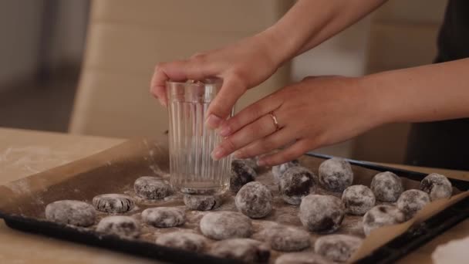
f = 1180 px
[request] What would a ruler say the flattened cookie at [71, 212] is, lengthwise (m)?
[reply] 0.042 m
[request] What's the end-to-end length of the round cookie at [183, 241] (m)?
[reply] 0.040 m
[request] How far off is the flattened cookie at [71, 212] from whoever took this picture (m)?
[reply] 0.993 m
